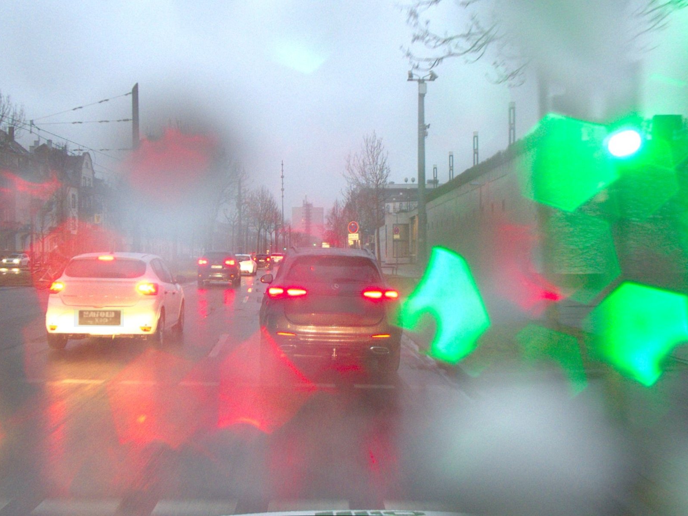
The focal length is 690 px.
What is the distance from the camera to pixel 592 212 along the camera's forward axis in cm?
2972

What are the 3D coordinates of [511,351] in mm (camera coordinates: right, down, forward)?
(2327, 1235, 9714)

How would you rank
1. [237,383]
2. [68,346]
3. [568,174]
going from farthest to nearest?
[568,174], [68,346], [237,383]

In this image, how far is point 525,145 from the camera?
34.8 m

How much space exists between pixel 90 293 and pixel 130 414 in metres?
1.77

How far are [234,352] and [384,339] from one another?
1.76 m

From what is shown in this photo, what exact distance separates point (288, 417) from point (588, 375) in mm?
3636

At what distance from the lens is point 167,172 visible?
39734mm

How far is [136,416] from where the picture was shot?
10038 mm

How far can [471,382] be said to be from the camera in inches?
332

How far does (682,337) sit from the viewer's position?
11.0 m

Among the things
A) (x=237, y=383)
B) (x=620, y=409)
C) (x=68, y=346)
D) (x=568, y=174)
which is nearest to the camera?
(x=620, y=409)

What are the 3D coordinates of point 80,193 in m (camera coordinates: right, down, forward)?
(-12.48, -2.93, 32.70)

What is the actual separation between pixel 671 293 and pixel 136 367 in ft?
55.2

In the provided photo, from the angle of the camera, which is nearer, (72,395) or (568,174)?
(72,395)

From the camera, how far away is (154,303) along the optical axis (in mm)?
10287

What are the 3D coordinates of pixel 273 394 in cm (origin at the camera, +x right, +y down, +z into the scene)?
(-82, 150, 801)

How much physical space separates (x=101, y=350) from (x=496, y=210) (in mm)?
31257

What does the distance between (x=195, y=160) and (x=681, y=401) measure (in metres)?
34.3

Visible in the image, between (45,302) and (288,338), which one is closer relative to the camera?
(288,338)

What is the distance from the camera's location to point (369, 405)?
26.6ft

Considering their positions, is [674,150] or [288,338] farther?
[674,150]

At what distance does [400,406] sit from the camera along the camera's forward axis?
26.6 ft
